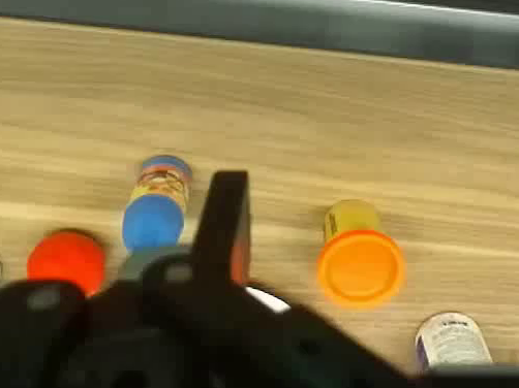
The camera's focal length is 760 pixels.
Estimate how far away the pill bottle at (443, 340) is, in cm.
52.5
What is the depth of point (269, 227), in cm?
49.4
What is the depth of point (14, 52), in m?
0.445
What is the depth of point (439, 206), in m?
0.496
